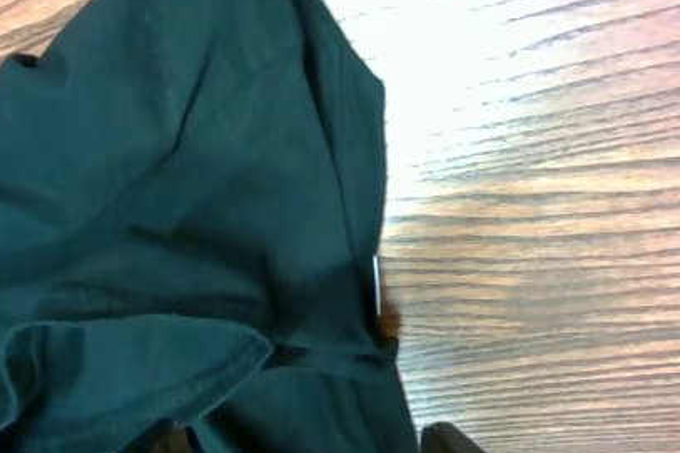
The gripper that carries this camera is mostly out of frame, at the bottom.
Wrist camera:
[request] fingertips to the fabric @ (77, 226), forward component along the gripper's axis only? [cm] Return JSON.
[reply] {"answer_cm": 15.7}
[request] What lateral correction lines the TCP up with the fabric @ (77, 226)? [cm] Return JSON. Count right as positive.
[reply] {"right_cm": -10.3}
